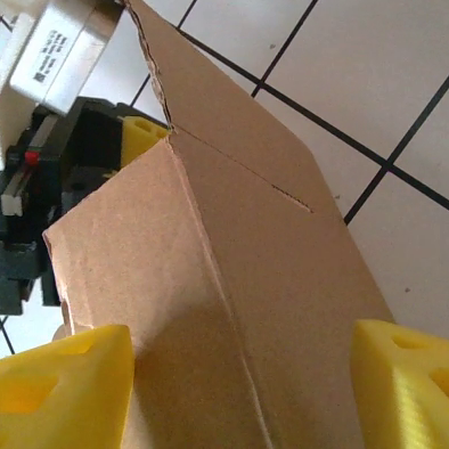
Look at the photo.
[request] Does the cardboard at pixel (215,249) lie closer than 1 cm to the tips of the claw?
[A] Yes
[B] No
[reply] [B] No
